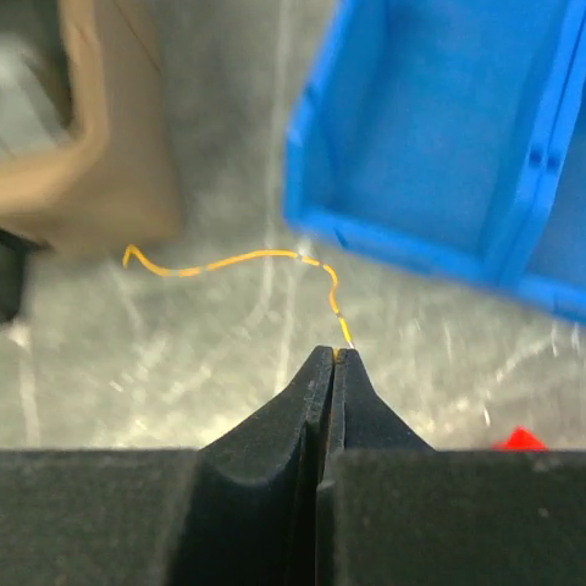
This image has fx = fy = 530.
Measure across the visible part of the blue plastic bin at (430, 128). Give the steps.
Real span ≈ 15.7 cm
Edge pixels: (311, 80), (565, 151)
Apparent span = √((565 − 311)² + (151 − 80)²) = 264 px
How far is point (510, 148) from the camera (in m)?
0.40
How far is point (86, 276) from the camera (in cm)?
42.5
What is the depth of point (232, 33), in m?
0.46
